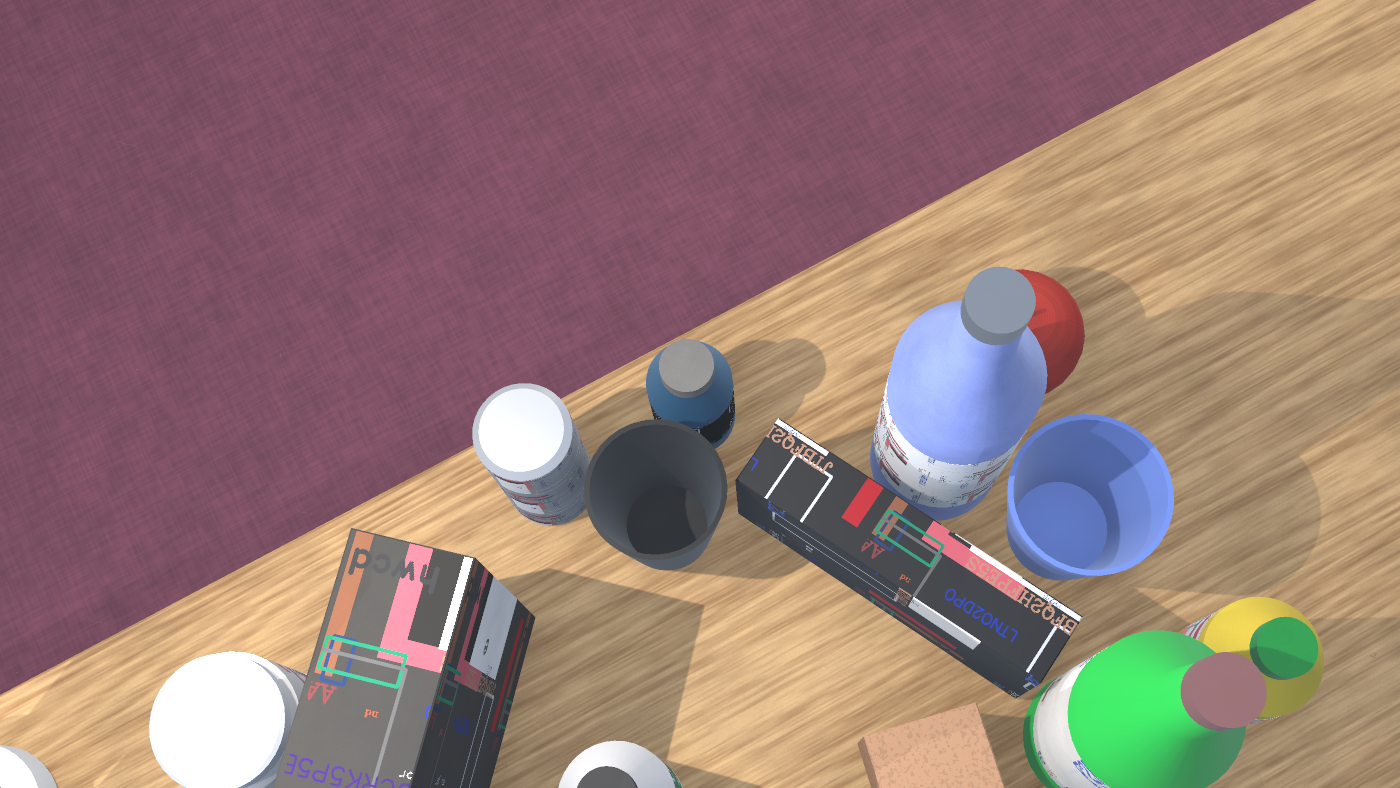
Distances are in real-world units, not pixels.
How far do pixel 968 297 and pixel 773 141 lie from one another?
1117 millimetres

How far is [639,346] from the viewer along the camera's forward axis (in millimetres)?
1756

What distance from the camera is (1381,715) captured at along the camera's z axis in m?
0.958

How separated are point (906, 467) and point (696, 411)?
12.1 cm

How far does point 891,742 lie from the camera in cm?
89.9

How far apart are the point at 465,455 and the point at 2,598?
35.93 inches

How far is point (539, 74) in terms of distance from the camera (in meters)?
1.841

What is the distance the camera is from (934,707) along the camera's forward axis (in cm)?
96.9

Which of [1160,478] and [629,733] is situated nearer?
[1160,478]

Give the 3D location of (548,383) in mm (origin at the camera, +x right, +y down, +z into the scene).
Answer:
(-157, -11, 1749)

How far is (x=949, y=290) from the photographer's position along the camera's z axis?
1034 mm

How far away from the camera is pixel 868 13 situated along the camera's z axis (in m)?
1.844

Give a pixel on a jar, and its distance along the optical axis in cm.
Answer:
(225,720), 84.0 cm

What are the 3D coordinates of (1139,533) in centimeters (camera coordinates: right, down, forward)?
(24.1, 7.7, 92.5)

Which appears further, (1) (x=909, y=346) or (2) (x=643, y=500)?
(2) (x=643, y=500)

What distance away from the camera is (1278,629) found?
0.835m

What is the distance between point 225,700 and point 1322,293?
67.6 cm

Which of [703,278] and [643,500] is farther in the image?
[703,278]
